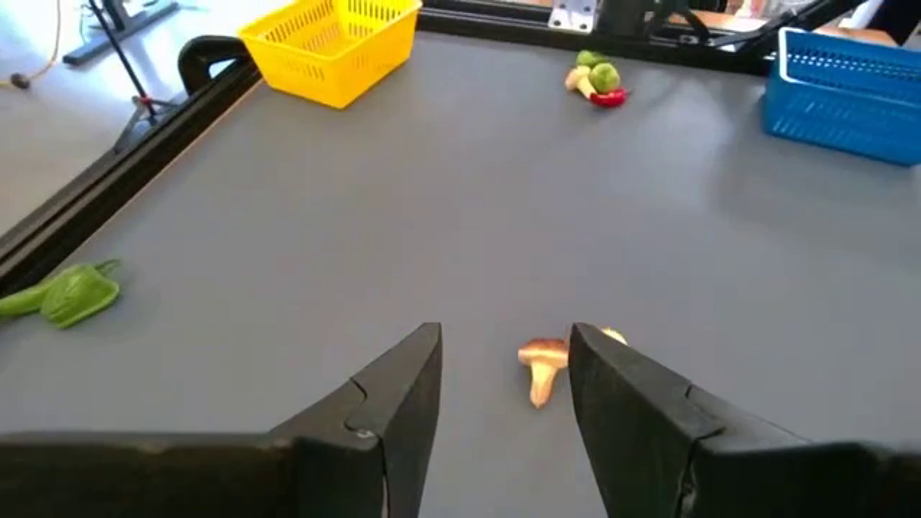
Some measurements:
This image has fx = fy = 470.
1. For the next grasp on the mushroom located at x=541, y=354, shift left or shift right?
Right
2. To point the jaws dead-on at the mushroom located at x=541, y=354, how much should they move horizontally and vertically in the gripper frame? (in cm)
3.0 centimeters to the right, 7.5 centimeters down
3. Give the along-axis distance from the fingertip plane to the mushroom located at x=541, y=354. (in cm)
12.1 centimeters
